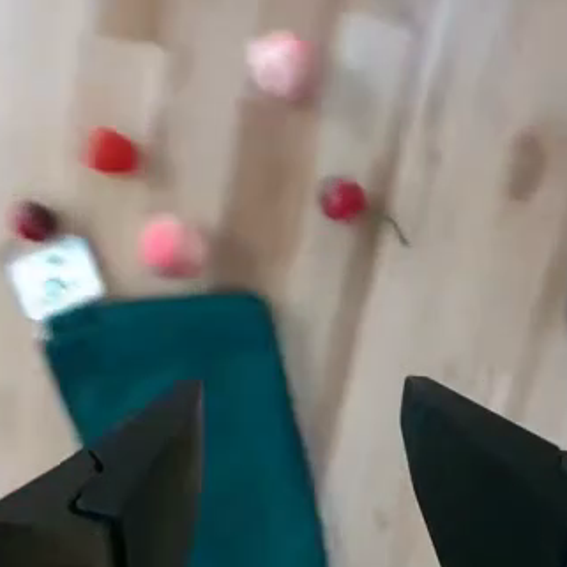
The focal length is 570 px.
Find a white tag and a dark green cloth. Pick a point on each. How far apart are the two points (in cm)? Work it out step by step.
White tag: at (55, 276), depth ≈ 32.2 cm
Dark green cloth: at (126, 347), depth ≈ 31.5 cm
Gap across the image ≈ 5.7 cm
Depth gap = 32.2 - 31.5 = 0.7 cm
Total distance = √(gap across the image² + depth gap²) = √(5.7² + 0.7²) = 5.7 cm
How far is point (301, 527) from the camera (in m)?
0.331
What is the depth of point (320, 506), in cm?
33.8
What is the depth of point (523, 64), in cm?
28.5
